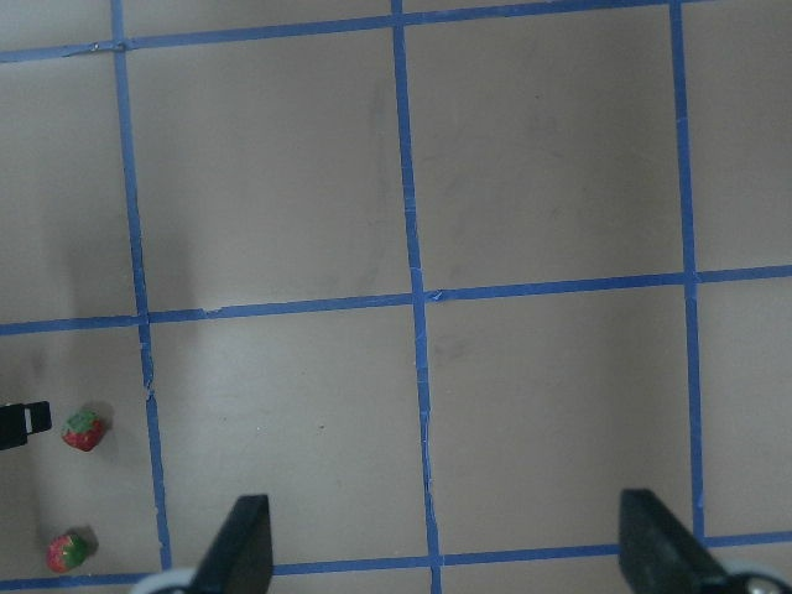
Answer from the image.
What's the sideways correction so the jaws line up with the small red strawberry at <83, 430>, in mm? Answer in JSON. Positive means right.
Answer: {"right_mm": -288}
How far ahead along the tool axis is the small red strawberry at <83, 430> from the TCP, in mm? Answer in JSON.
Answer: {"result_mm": 325}
